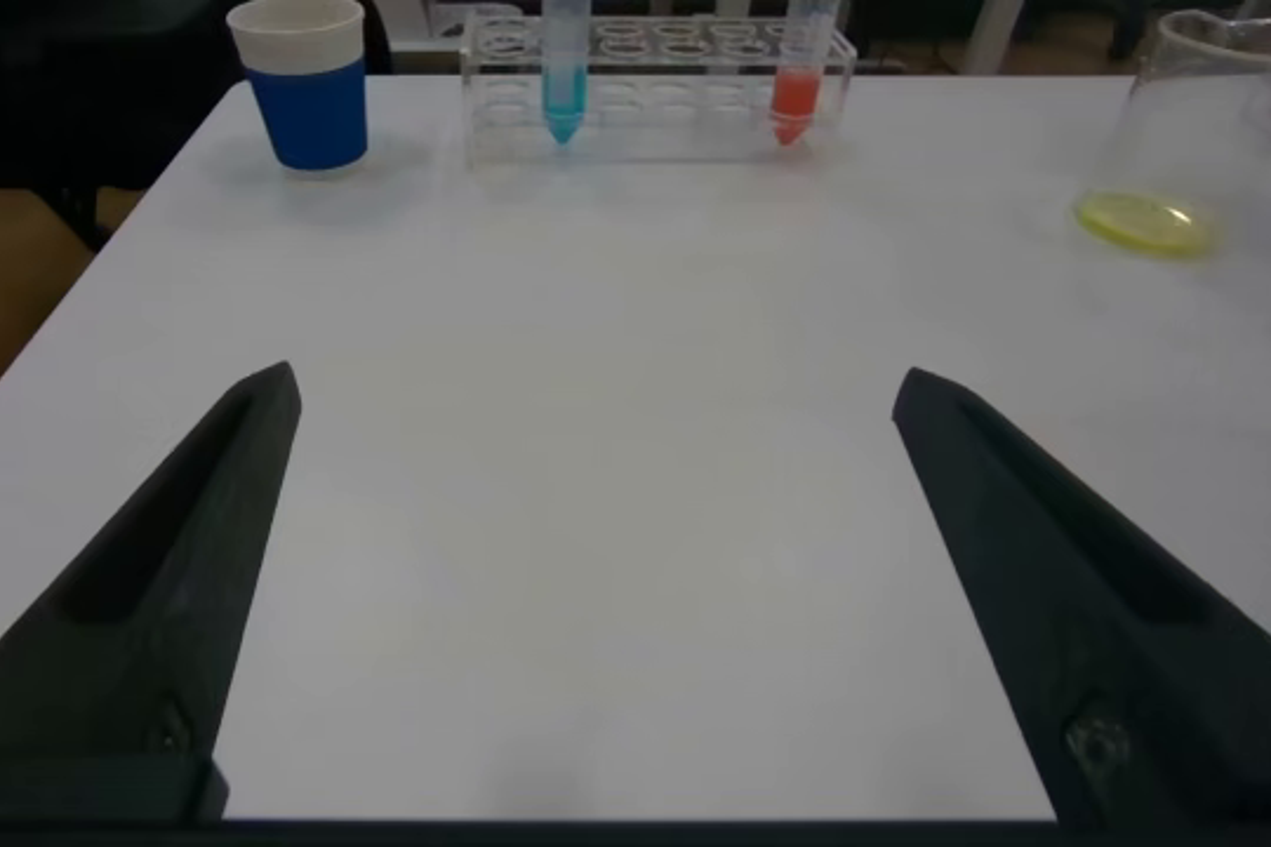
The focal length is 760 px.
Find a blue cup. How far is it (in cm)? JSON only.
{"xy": [297, 36], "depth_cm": 41.2}
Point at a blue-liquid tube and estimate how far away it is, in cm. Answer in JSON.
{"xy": [559, 50], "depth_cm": 45.0}
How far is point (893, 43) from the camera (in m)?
2.88
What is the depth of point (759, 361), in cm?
35.2
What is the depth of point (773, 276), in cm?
40.3
